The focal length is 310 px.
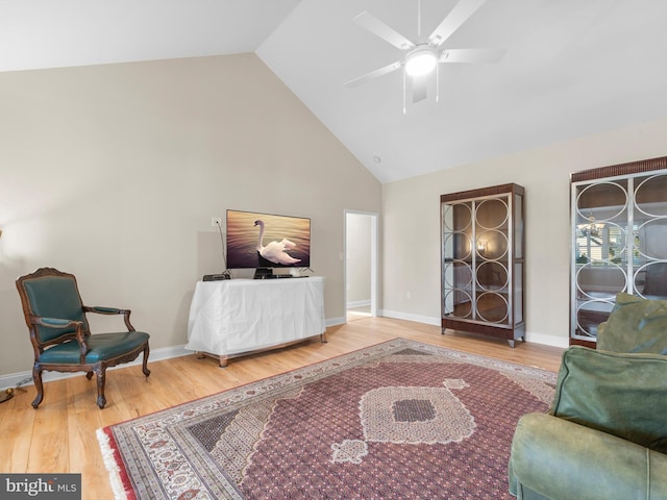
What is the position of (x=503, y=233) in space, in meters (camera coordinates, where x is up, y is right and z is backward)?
(0.20, 2.16, -3.90)

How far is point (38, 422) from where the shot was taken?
2107mm

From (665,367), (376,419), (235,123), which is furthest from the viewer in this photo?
(235,123)

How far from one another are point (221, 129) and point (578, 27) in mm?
3699

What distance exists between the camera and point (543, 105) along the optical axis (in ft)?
11.2

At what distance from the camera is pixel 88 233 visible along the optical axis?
9.75 ft

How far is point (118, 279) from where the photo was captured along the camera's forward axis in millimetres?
3129

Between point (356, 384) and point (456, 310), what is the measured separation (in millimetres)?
2332

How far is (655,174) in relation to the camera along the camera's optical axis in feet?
9.73

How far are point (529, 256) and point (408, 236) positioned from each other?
187 cm

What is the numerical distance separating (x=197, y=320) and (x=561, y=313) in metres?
4.29

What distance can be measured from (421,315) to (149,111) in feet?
15.3

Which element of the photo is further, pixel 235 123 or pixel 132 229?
pixel 235 123

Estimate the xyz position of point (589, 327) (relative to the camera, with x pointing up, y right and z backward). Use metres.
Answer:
(-0.85, 2.79, -3.36)

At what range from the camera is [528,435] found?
83cm

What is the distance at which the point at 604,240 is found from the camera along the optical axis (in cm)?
328

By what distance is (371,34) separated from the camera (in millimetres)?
3248

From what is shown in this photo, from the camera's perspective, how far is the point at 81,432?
6.50ft

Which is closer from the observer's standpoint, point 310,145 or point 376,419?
point 376,419

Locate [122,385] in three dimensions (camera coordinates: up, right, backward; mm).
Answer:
(-1197, -1858, -2709)

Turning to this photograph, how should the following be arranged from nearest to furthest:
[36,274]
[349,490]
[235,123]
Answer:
[349,490], [36,274], [235,123]

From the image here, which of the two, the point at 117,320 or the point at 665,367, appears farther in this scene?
the point at 117,320

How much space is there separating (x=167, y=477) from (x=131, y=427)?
65 cm
